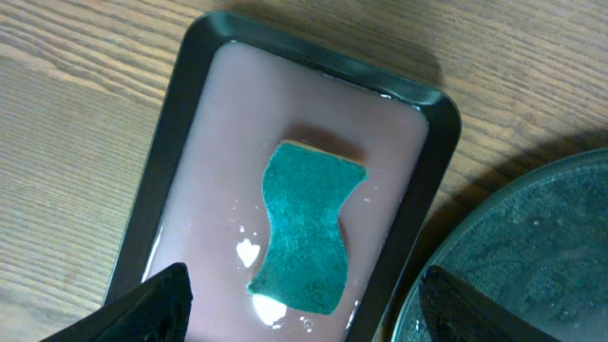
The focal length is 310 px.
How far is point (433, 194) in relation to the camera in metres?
0.206

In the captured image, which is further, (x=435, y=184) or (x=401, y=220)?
(x=401, y=220)

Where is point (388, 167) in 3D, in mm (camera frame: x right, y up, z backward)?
(63, 3, -238)

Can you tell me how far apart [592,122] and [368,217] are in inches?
7.33

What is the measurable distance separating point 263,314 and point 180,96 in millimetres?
183

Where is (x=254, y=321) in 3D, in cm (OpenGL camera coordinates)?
(-4.3, -12.4, -25.5)

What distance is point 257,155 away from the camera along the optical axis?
0.784 feet

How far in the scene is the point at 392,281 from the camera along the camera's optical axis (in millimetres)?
216

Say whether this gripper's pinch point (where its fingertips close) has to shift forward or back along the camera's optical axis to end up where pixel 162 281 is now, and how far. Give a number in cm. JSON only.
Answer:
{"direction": "back", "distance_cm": 1.7}

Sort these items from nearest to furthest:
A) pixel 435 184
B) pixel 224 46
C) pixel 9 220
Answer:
pixel 435 184
pixel 224 46
pixel 9 220

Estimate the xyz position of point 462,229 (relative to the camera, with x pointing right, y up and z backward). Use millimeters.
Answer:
(119, -44, -235)

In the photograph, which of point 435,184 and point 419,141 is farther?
point 419,141

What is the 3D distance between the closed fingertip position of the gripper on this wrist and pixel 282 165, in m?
0.124

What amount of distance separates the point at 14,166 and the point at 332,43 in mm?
270

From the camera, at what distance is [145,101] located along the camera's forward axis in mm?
237

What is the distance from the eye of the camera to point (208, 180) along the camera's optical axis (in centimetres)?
24.2

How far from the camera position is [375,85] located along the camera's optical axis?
0.736 ft

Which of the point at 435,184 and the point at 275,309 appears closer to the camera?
the point at 435,184

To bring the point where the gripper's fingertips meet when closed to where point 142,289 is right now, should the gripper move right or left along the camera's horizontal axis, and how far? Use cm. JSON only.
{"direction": "left", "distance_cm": 3.9}

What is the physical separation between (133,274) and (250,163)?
124 mm

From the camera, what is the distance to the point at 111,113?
0.238 m

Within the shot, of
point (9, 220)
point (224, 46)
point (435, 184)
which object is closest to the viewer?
point (435, 184)

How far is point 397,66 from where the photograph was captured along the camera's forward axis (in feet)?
0.760

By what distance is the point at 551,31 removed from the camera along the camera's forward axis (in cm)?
22.7

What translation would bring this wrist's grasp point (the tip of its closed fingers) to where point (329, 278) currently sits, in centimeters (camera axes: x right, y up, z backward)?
(1.7, -4.4, -12.7)

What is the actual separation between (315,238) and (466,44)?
183mm

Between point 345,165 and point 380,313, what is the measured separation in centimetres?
10.9
